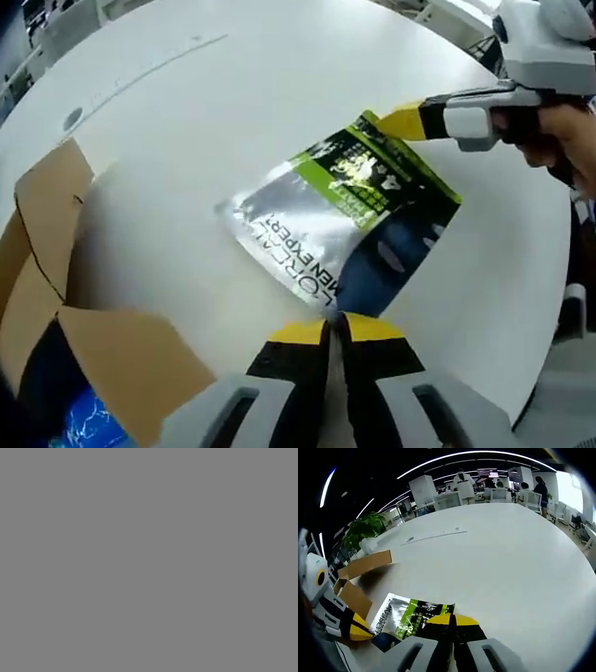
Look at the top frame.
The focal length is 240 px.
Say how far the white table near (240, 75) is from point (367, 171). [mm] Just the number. 166
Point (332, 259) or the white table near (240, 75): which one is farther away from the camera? white table near (240, 75)
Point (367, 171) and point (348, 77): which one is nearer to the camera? point (367, 171)
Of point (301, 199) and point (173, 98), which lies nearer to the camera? point (301, 199)
